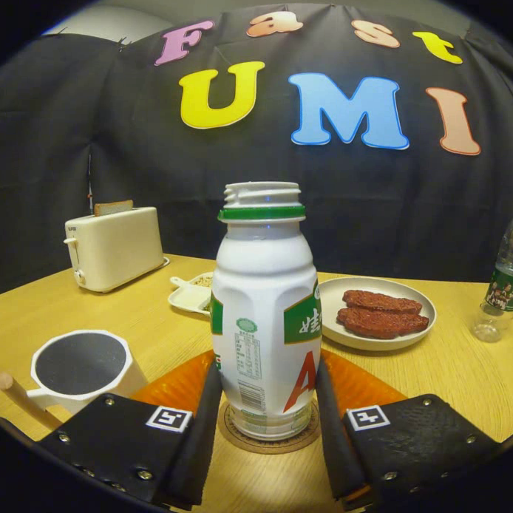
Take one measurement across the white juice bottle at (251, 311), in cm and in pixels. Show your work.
Actual size: about 4.8 cm
Endpoints: (211, 311), (320, 311)
Apparent size = 320 - 211 = 109 px
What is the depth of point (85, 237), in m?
0.404
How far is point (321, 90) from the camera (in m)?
0.572
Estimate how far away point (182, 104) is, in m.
0.704
